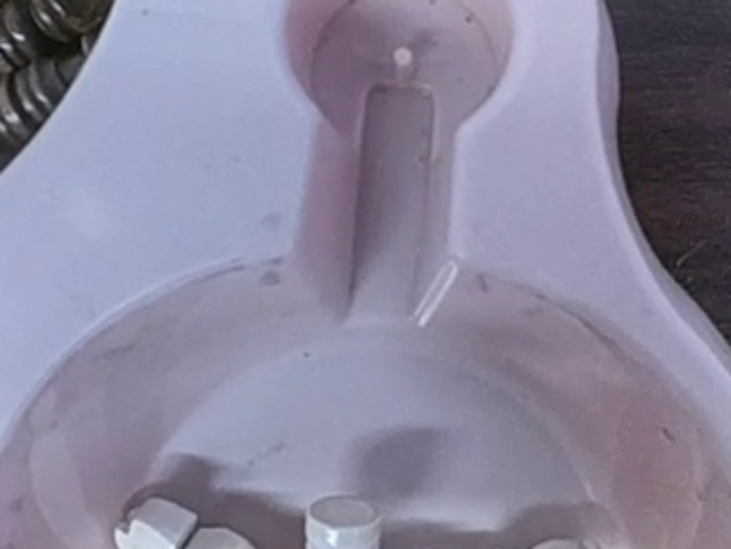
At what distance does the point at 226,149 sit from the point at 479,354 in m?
0.058

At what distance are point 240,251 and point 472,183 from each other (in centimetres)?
3.3

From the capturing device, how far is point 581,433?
132 millimetres

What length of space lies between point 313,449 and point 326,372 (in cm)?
1.5

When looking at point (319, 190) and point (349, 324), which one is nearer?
point (319, 190)

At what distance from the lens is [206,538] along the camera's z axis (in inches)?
5.22

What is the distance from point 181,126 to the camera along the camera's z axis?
0.346ft

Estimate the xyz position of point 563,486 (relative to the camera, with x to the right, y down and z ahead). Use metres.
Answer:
(0.036, 0.039, 0.137)

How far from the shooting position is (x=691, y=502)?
0.109 metres

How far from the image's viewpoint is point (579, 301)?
10.1 cm

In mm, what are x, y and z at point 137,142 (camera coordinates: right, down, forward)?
(-32, -18, 106)

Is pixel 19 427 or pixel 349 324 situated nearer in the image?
pixel 19 427

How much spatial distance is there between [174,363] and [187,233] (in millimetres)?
28

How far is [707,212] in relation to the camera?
0.149 metres

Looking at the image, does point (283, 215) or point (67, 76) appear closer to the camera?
point (283, 215)

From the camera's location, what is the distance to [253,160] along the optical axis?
0.105 m

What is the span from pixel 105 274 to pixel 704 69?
0.412 ft

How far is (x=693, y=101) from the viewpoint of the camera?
0.150 meters

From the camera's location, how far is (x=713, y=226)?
5.86 inches

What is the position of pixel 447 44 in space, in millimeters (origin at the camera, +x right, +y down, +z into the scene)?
(13, -36, 119)
